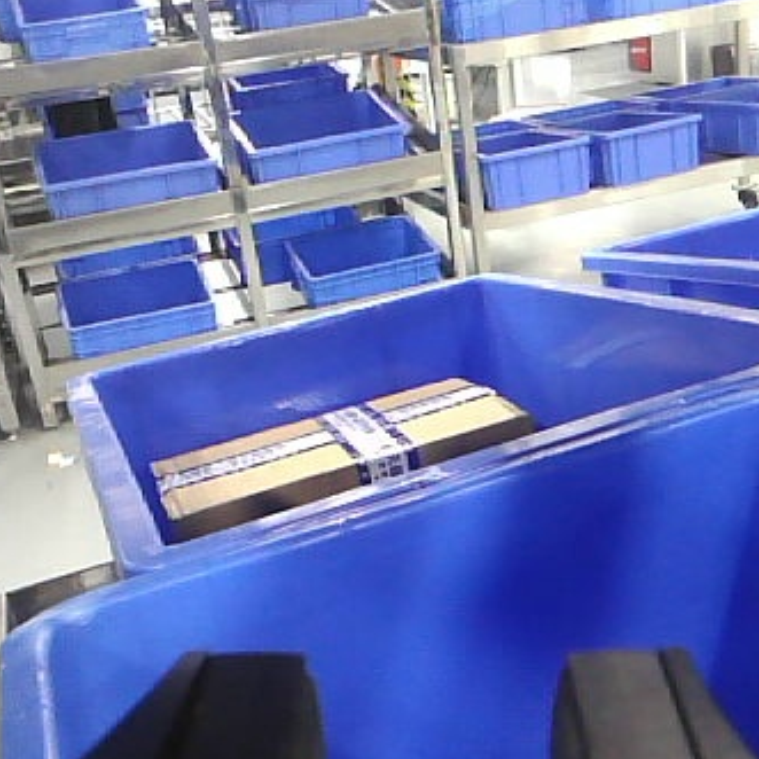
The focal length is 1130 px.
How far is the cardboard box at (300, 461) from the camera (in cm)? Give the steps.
Actual size ≈ 25.9 cm
Edges: (163, 503), (506, 400)
Size in pixels = √((506 - 163)² + (503 - 400)²) = 358 px
Distance = focal length × actual size / size in pixels = 1130 × 25.9 / 358 = 81.8 cm
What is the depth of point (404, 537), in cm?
43.3
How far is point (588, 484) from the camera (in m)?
0.465
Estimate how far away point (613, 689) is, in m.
0.100
